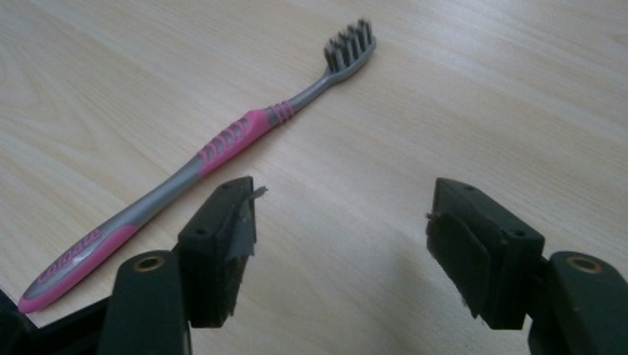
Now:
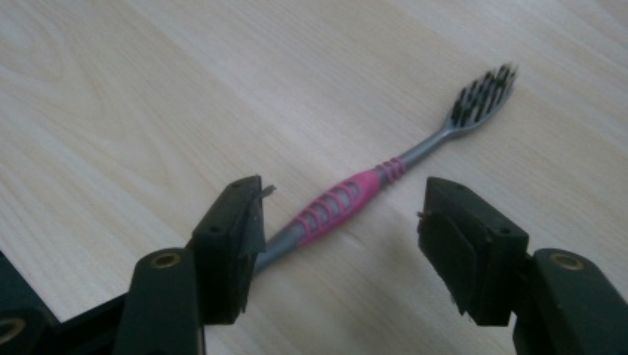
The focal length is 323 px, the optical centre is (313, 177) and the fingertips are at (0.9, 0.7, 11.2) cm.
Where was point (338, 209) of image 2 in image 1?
[232, 141]
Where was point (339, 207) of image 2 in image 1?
[233, 139]
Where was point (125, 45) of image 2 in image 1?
[66, 49]
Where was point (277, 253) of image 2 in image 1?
[180, 183]
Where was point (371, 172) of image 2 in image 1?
[261, 111]
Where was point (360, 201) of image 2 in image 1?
[251, 134]
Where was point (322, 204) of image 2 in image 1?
[219, 139]
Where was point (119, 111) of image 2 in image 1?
[57, 99]
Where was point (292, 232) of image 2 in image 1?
[194, 165]
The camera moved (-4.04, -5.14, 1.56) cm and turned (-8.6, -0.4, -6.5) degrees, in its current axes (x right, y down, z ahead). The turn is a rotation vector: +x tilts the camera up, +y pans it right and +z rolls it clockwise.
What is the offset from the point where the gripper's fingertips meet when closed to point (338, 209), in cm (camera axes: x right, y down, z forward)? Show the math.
Same point in image 1: (232, 141)
Lens distortion: small
Without the rotation = (232, 141) rotated by (8.6, 0.4, 6.5) degrees = (239, 82)
Disparity in y = 82 - 209 = -127 px
Pixels from centre = 82 - 177 = -95 px
Depth = (focal length × move down - pixels from centre × move ahead) / disparity = (323 × (-5.14) - (-95) × 1.56) / (-127) = (-1660.22 - (-148.2)) / (-127) = -1512.02 / (-127) = 11.9 cm
Right of the camera = (x - centre x) × depth / focal length = (338 - 313) × 11.9 / 323 = 0.9 cm
Down from the camera = (y - centre y) × depth / focal length = (209 - 177) × 11.9 / 323 = 1.2 cm
From the fingertips = (right, down, depth) - fingertips = (0.9, 1.2, 11.9) - (0.9, 0.7, 11.2) = (0.0, 0.5, 0.7) cm
Between the fingers? yes
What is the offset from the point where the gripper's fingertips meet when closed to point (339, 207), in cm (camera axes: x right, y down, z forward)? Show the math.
Same point in image 1: (233, 139)
Lens distortion: small
Without the rotation = (233, 139) rotated by (8.6, 0.4, 6.5) degrees = (241, 80)
Disparity in y = 80 - 207 = -127 px
Pixels from centre = 80 - 177 = -97 px
Depth = (focal length × move down - pixels from centre × move ahead) / disparity = (323 × (-5.14) - (-97) × 1.56) / (-127) = (-1660.22 - (-151.32)) / (-127) = -1508.9 / (-127) = 11.9 cm
Right of the camera = (x - centre x) × depth / focal length = (339 - 313) × 11.9 / 323 = 1.0 cm
Down from the camera = (y - centre y) × depth / focal length = (207 - 177) × 11.9 / 323 = 1.1 cm
From the fingertips = (right, down, depth) - fingertips = (1.0, 1.1, 11.9) - (0.9, 0.7, 11.2) = (0.1, 0.4, 0.7) cm
Between the fingers? yes
